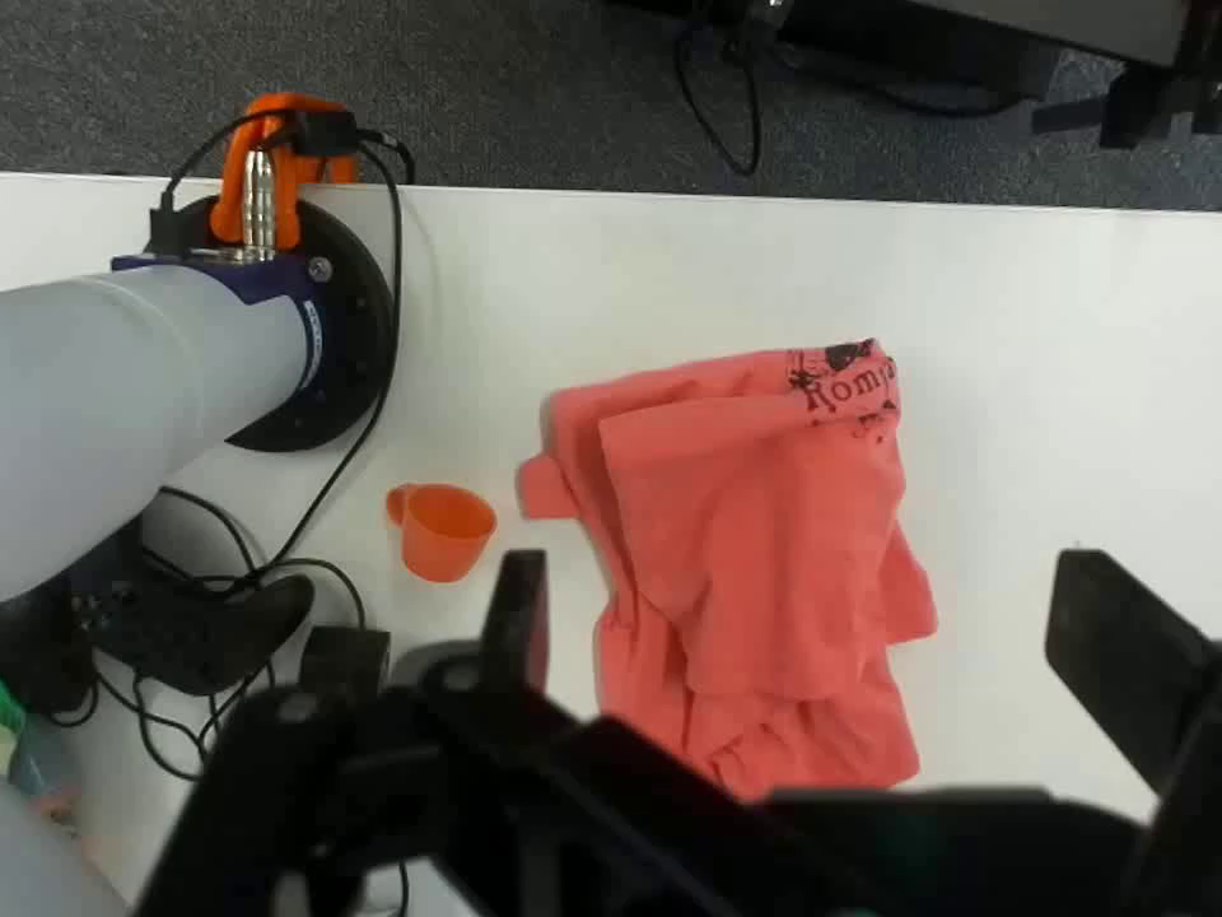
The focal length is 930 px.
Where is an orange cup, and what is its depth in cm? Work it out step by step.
Position in the image: (444, 534)
Edges: (397, 533), (494, 533)
Span in the image = 494 - 397 = 97 px
True span ≈ 6.1 cm
Depth = focal length · true span / span in the image = 930 · 6.1 / 97 = 58.5 cm
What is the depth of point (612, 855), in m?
0.083
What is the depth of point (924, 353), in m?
0.575
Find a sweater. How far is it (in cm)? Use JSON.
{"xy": [751, 535], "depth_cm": 55.5}
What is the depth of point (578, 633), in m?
0.638
